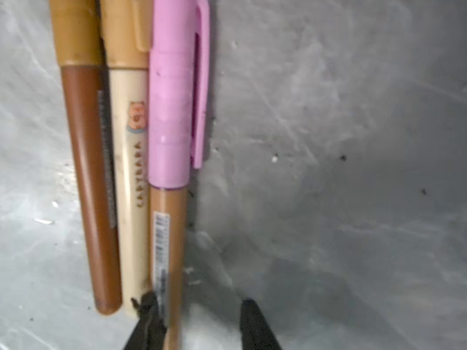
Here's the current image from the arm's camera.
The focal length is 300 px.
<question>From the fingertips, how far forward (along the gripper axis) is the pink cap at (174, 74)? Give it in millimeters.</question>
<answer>22 mm</answer>
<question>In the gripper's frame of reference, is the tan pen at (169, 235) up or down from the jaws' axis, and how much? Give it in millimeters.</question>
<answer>21 mm up</answer>
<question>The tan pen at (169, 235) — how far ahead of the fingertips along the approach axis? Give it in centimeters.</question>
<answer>1.2 cm</answer>
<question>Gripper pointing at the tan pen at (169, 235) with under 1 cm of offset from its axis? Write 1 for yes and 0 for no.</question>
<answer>0</answer>
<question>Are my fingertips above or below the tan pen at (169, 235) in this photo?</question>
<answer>below</answer>
